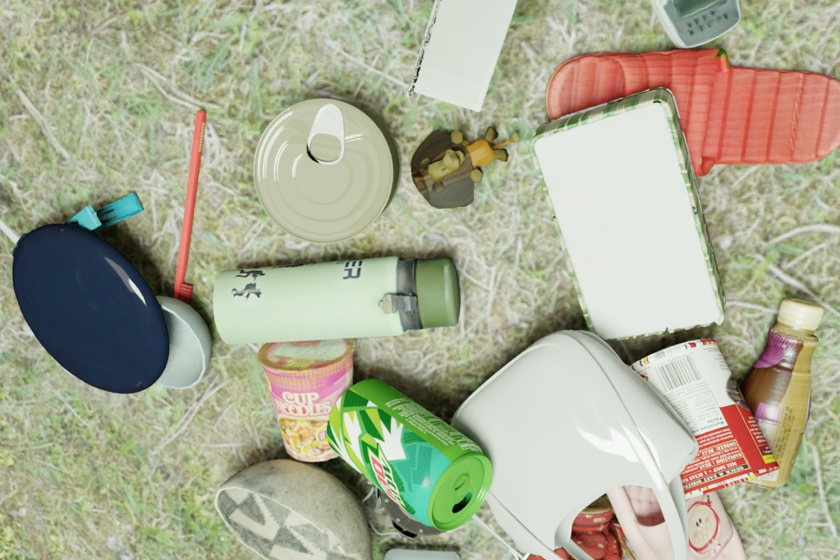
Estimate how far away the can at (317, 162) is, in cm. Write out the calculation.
Endpoints: (252, 170), (400, 170)
True size ≈ 13.7 cm
Size in the image = 400 - 252 = 148 px
Focal length ≈ 750 px
Distance from the camera = focal length × true size / size in the image = 750 × 13.7 / 148 = 69.4 cm
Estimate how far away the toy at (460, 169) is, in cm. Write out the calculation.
Endpoints: (411, 159), (508, 159)
True size ≈ 8.7 cm
Size in the image = 508 - 411 = 97 px
Distance from the camera = focal length × true size / size in the image = 750 × 8.7 / 97 = 67.3 cm
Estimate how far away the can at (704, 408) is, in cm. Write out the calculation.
Endpoints: (676, 345), (734, 484)
True size ≈ 13.1 cm
Size in the image = √((734 - 676)² + (484 - 345)²) = 151 px
Distance from the camera = focal length × true size / size in the image = 750 × 13.1 / 151 = 65.1 cm
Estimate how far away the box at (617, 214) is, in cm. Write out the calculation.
Endpoints: (599, 105), (657, 334)
True size ≈ 20.1 cm
Size in the image = √((657 - 599)² + (334 - 105)²) = 236 px
Distance from the camera = focal length × true size / size in the image = 750 × 20.1 / 236 = 63.9 cm
